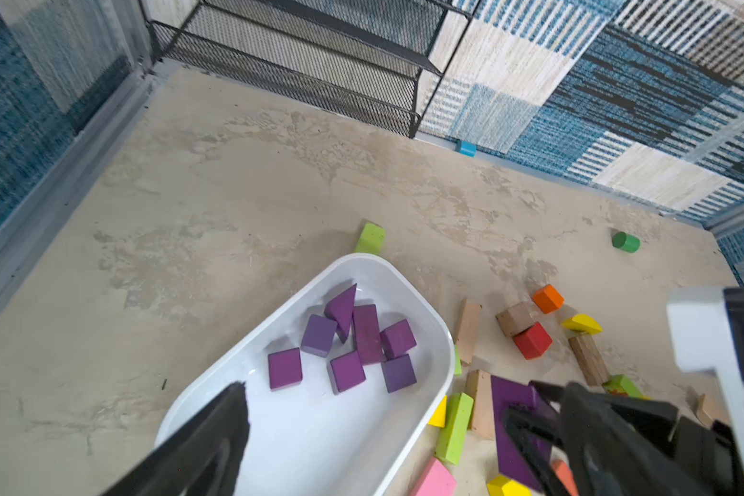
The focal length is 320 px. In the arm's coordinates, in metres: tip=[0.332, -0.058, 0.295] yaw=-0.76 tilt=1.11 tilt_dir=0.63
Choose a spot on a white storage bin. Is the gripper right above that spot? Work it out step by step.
White storage bin: pixel (311, 432)
Going straight down, the gripper lands at: (313, 435)
Gap right in the image ≈ -0.003 m
Gap up in the image ≈ 0.002 m
Image right, in the arm's axes = (cos(yaw), sin(yaw)) = (cos(-0.76), sin(-0.76)) = (0.725, -0.689)
Image up, in the arm's axes = (-sin(yaw), cos(yaw)) = (0.689, 0.725)
Move = gap right · image right + gap up · image up = -0.003 · (0.725, -0.689) + 0.002 · (0.689, 0.725) = (-0.001, 0.004) m
New position = tip + move = (0.332, -0.058) + (-0.001, 0.004) = (0.331, -0.054) m
Length of the move = √((-0.001)² + 0.004²) = 0.004 m
Lined up (within 0.02 m)? 0.004 < 0.02, so yes
